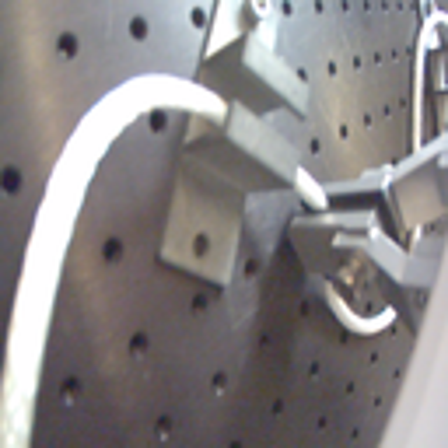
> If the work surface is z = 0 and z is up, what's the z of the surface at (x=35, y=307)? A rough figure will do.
4 cm
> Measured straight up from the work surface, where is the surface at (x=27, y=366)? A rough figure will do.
4 cm
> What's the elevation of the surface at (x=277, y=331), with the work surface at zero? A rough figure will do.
0 cm
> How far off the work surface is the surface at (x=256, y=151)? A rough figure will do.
3 cm
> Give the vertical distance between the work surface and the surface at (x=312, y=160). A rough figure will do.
0 cm
